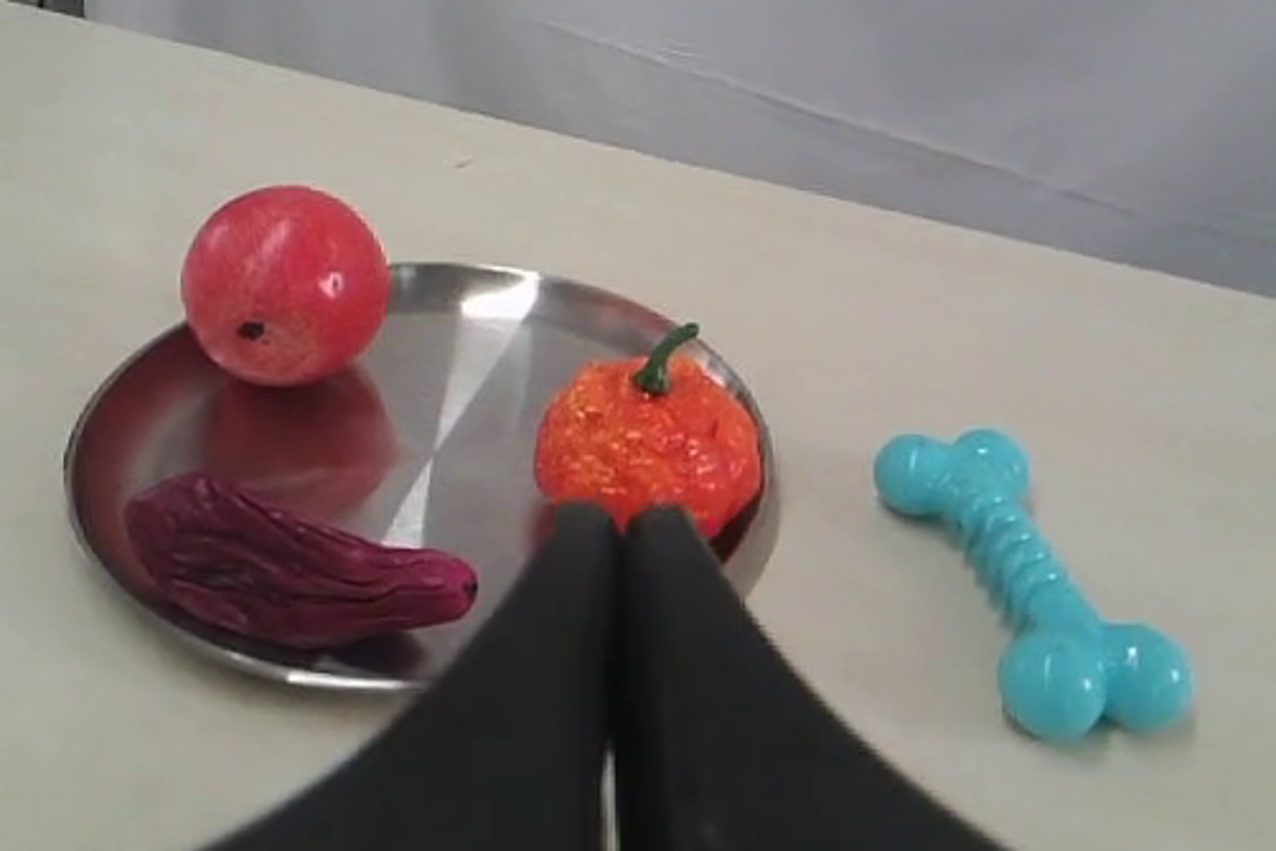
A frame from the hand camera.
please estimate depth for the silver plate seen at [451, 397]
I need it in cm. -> It's roughly 52.4 centimetres from the lens.
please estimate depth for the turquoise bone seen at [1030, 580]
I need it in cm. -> It's roughly 41.6 centimetres from the lens.
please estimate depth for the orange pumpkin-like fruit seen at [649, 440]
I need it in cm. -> It's roughly 43.0 centimetres from the lens.
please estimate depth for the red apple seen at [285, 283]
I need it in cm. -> It's roughly 48.2 centimetres from the lens.
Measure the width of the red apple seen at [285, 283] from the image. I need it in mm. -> Best guess: 81 millimetres.
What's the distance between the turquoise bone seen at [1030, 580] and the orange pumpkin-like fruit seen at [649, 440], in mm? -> About 133 millimetres, straight-line.
